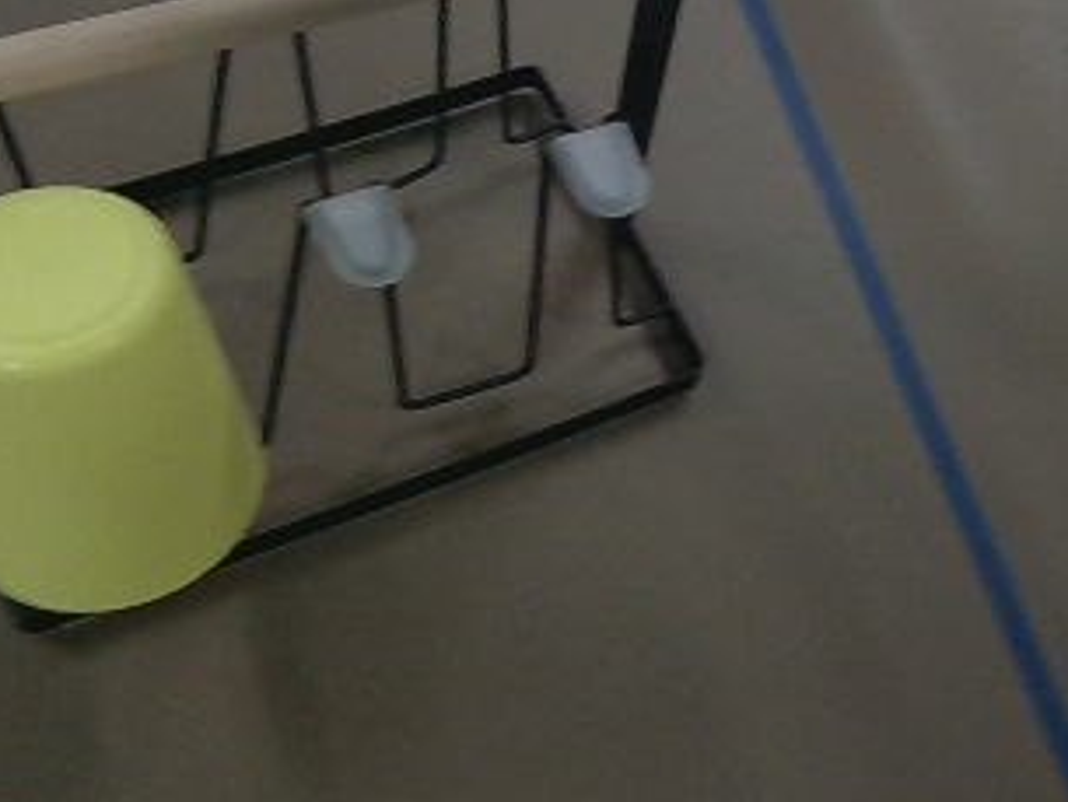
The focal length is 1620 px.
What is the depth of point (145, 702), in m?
0.474
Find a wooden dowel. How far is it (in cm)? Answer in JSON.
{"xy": [113, 43], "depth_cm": 36.9}
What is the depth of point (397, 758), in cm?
47.7
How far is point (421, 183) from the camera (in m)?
0.570
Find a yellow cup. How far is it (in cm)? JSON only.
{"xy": [82, 401], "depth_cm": 35.4}
